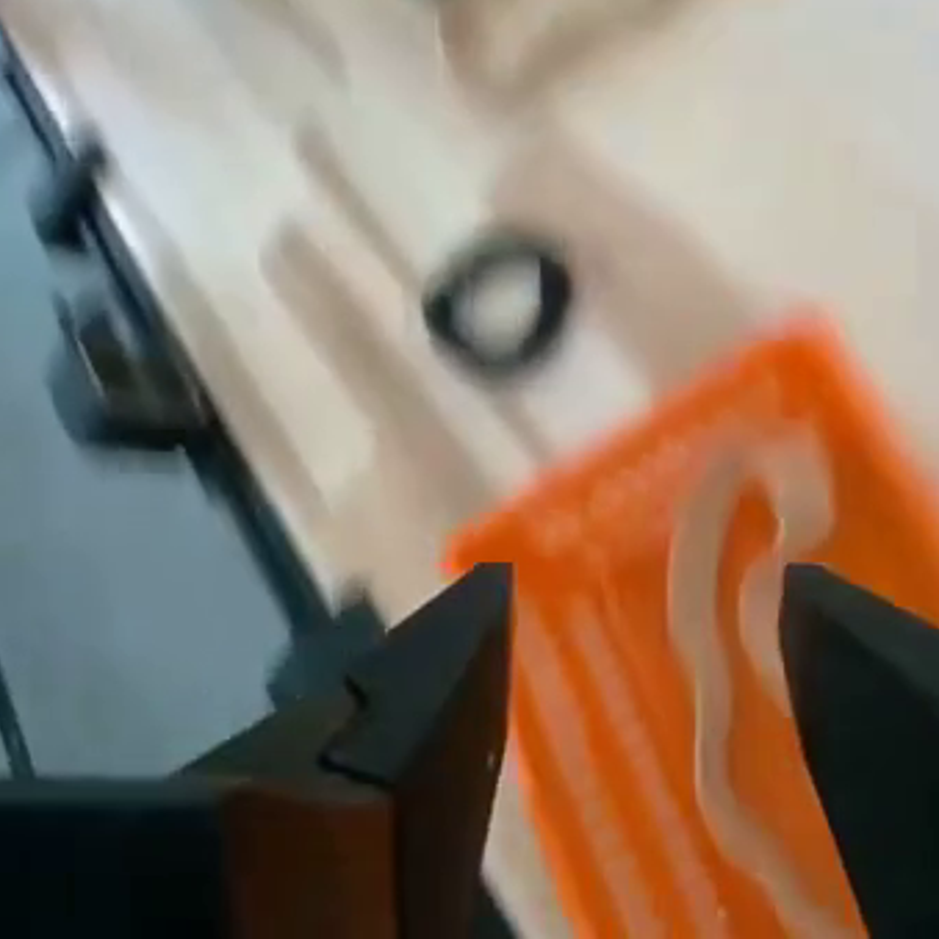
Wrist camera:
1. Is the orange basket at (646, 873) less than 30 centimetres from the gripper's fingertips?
Yes.
